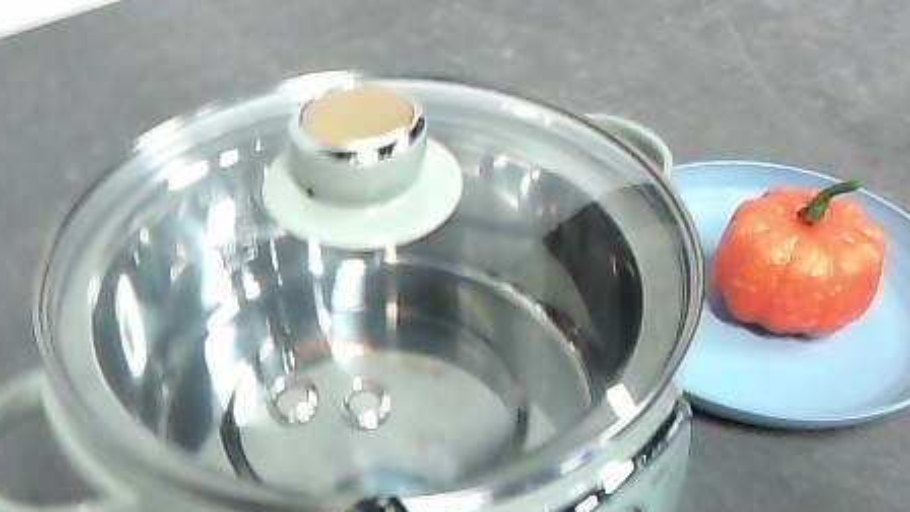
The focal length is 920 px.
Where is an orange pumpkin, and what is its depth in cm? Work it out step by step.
Location: (799, 254)
Edges: (793, 188), (805, 334)
Apparent size = √((805 - 793)² + (334 - 188)²) = 146 px
True size ≈ 7.5 cm
Depth = focal length · true size / apparent size = 920 · 7.5 / 146 = 47.3 cm
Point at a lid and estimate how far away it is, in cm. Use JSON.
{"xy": [319, 370], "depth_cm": 42.5}
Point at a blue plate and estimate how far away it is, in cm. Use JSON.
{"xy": [858, 372], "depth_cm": 46.0}
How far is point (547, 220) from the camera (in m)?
0.391
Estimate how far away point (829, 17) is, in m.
0.702
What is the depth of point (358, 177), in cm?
29.4
